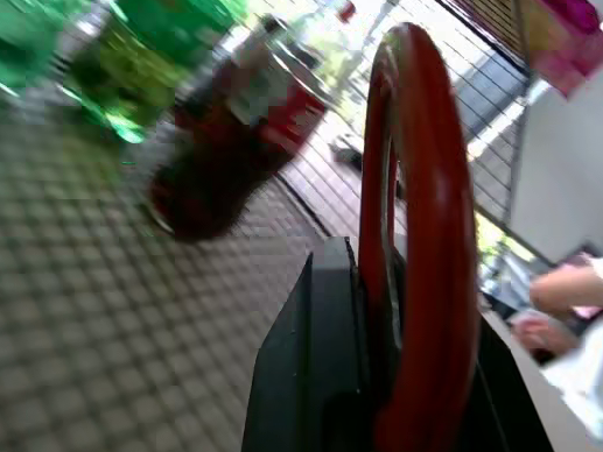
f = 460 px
(1) How far apart are the spot at (366, 354) and the spot at (200, 63) in real space, point to point?
Solution: about 9.4 inches
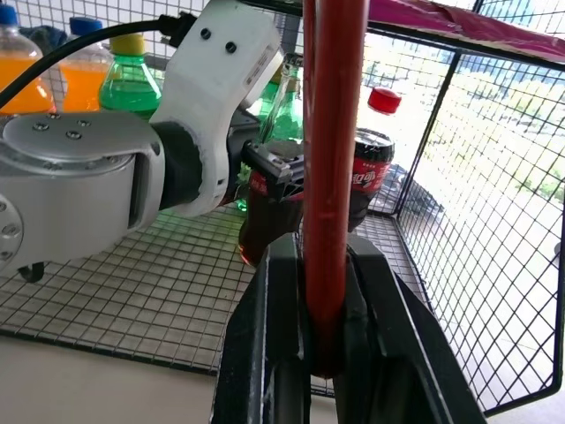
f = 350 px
(2) How far apart are the spot at (207, 93) and the spot at (242, 133) in real space, point to point?
Solution: about 1.5 inches
